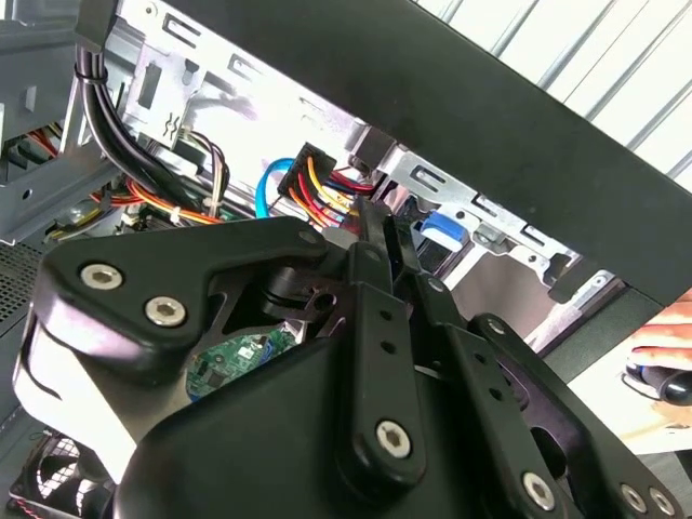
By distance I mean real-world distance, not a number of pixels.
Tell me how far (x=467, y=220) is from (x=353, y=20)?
0.271 feet

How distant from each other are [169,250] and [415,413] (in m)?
0.055

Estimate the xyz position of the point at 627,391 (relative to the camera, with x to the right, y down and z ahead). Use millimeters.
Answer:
(277, 132, 414)

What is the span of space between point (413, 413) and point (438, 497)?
1.3cm

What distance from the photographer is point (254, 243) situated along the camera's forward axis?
0.323ft

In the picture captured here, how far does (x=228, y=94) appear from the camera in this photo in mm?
305

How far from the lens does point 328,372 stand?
79mm

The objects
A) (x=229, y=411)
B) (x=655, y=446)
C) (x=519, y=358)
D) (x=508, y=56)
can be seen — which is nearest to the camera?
(x=229, y=411)

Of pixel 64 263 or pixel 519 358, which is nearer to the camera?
pixel 64 263

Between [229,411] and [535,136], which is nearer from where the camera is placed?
[229,411]

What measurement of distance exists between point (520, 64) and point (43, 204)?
295 mm

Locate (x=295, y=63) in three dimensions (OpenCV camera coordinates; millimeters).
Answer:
(-15, -59, 130)

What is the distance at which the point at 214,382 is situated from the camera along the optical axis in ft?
1.447

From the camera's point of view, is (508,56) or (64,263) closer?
(64,263)

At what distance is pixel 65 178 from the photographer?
0.231m

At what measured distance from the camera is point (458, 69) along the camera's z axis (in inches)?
4.95

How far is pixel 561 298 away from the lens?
0.168 metres

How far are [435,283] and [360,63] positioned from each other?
0.228ft

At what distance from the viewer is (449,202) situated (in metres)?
0.152

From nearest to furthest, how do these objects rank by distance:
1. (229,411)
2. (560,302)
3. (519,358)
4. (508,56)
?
(229,411) < (519,358) < (560,302) < (508,56)

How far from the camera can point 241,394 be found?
67mm

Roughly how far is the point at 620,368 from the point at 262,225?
1.371ft

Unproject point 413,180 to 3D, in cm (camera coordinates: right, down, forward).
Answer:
(2.4, -2.7, 14.9)
